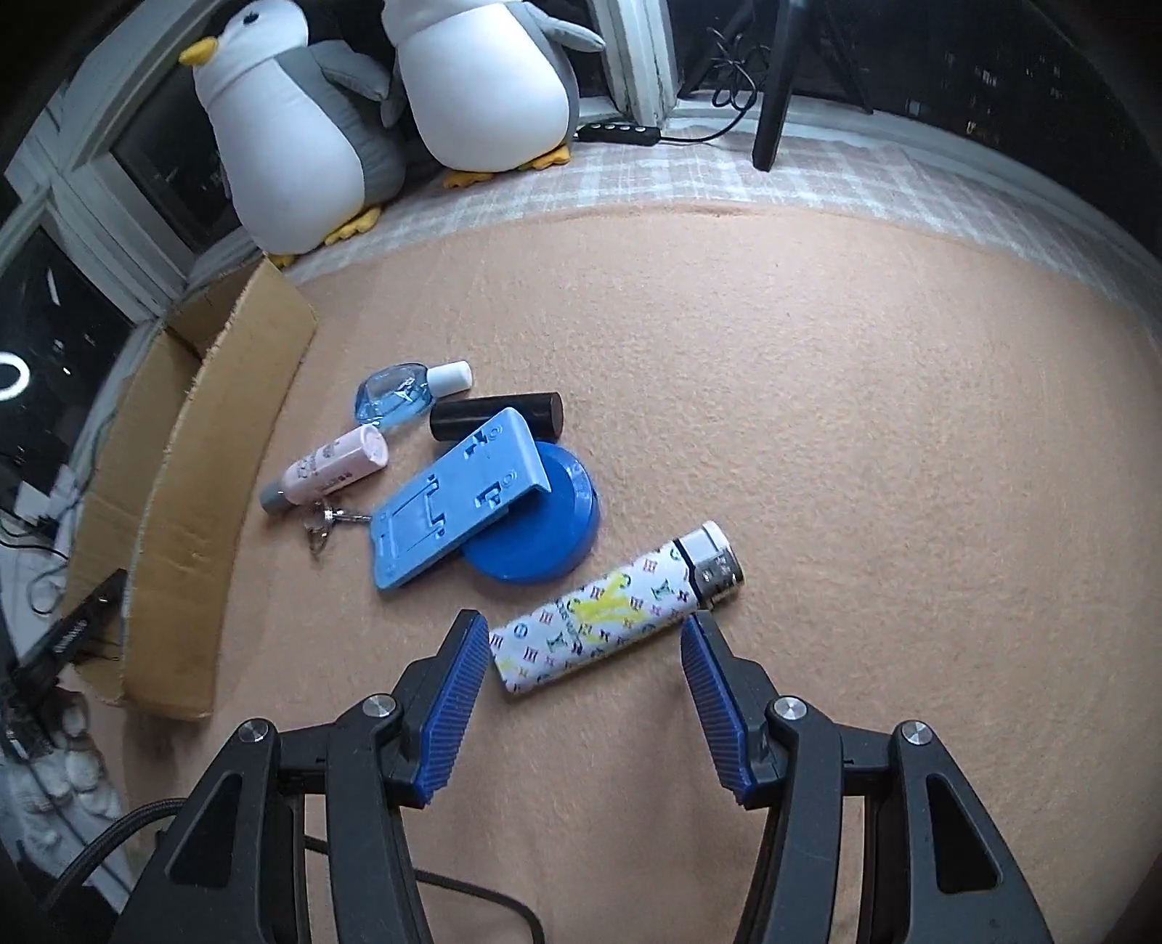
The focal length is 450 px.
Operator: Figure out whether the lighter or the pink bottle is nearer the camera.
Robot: The lighter
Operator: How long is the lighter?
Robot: 8.1 centimetres
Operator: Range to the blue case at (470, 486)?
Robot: 14.9 centimetres
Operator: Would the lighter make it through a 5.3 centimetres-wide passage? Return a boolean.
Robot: True
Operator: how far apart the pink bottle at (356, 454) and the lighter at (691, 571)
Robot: 13.8 centimetres
